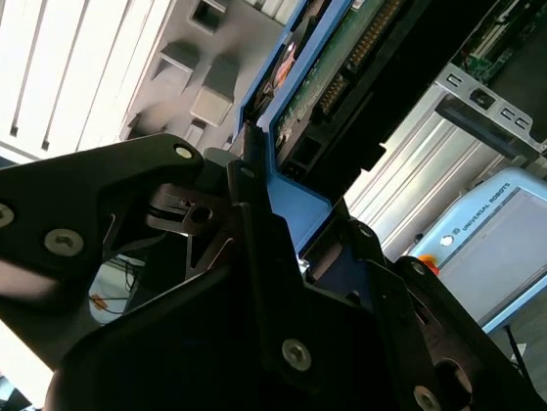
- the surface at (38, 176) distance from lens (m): 0.076
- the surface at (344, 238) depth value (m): 0.126
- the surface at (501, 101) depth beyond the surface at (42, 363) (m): 0.229
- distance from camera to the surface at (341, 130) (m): 0.127
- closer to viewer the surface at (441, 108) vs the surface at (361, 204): surface at (441, 108)
